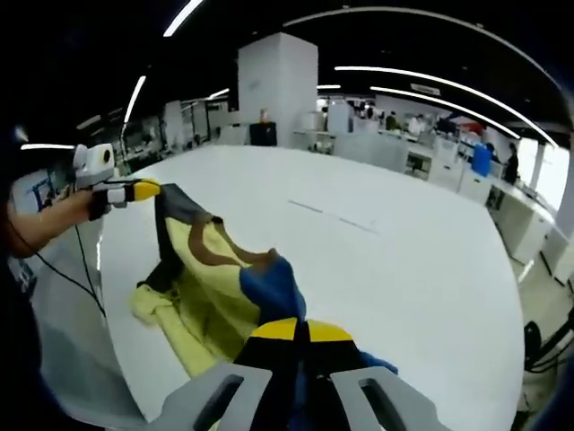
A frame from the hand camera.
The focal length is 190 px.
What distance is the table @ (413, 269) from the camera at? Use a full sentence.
Seen from the camera, the table @ (413, 269) lies at a depth of 32.2cm.
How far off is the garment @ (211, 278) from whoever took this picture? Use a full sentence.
Along the camera's viewing axis, the garment @ (211, 278) is 15.3cm out.
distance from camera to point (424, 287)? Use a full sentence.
From the viewpoint of this photo, point (424, 287) is 28.2cm away.
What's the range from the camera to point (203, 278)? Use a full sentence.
The camera sees point (203, 278) at a depth of 15.5cm.
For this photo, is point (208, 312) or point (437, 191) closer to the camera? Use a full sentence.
Between point (208, 312) and point (437, 191), the one closer to the camera is point (208, 312).
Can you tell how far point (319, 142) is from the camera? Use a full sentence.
Point (319, 142) appears at a camera distance of 297.2cm.
